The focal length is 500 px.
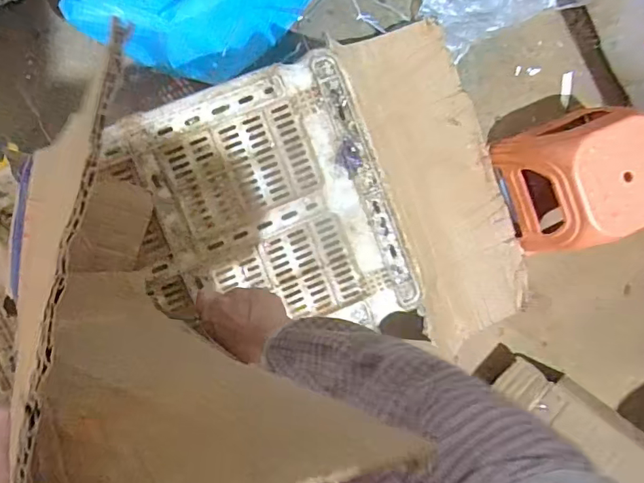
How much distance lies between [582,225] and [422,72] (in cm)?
42.4

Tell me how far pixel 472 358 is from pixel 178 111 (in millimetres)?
831

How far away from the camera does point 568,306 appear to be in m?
1.331

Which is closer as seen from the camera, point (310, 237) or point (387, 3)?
point (310, 237)

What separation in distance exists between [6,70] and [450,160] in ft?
2.999

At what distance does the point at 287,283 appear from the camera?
0.685 meters

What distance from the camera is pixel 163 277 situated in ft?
2.094

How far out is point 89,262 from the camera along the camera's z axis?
0.602 meters

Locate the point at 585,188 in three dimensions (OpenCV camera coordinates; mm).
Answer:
(463, -98, 973)

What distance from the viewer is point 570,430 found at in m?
1.056

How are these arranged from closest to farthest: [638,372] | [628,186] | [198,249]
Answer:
[198,249]
[628,186]
[638,372]

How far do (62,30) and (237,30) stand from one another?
0.352 meters

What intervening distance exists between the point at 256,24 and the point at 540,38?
0.639 metres

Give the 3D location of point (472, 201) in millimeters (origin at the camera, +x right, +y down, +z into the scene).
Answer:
(312, -87, 1131)

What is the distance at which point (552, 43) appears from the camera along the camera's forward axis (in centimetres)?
114.2

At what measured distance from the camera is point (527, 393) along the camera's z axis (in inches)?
43.46

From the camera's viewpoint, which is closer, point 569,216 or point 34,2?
point 34,2

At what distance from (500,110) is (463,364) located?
1.808 ft

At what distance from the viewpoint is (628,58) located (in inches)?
44.08

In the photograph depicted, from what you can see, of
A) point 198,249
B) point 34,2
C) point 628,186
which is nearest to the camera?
point 198,249

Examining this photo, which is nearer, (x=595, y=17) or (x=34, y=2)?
(x=34, y=2)

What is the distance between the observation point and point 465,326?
1.125 m

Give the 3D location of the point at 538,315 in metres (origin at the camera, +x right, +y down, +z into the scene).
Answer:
(0.460, 0.161, 1.170)
